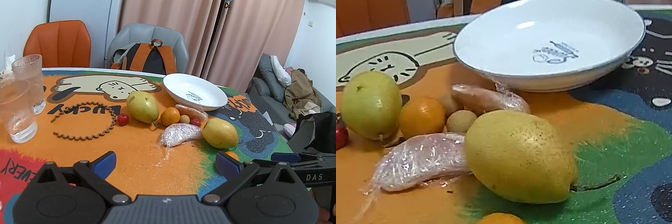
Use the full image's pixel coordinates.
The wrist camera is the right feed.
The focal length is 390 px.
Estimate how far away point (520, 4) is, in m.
0.462
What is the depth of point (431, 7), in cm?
117.8
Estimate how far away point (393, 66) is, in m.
0.497
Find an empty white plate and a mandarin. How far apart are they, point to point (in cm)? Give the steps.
Empty white plate: at (550, 49), depth: about 41.8 cm
Mandarin: at (423, 117), depth: about 32.7 cm
Gap across the image: about 15.4 cm
Depth gap = 41.8 - 32.7 = 9.1 cm
Distance = sqrt(gap across the image^2 + depth gap^2) = sqrt(15.4^2 + 9.1^2) = 17.9 cm
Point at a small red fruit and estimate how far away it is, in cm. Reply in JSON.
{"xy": [337, 136], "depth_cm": 37.0}
